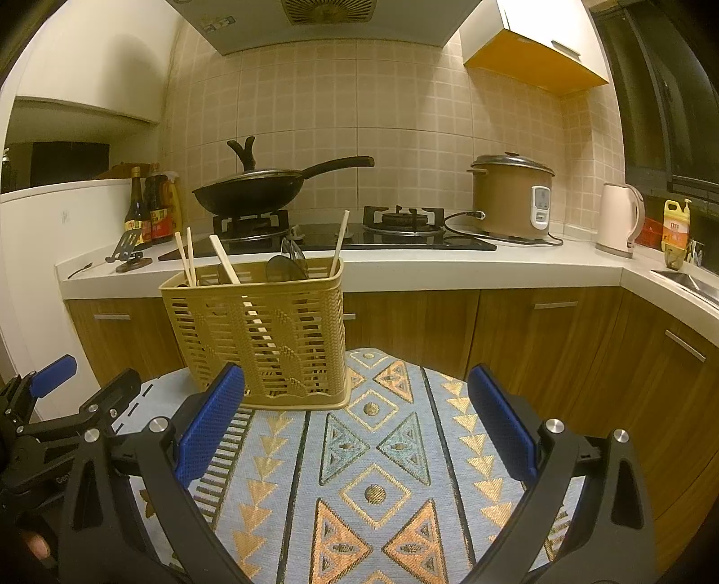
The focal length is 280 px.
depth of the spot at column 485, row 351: 0.52 m
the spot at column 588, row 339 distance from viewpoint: 0.54 m
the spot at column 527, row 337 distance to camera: 0.52 m
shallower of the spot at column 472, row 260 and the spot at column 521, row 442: the spot at column 521, row 442
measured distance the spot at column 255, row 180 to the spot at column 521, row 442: 0.64 m
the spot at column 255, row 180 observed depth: 0.55 m
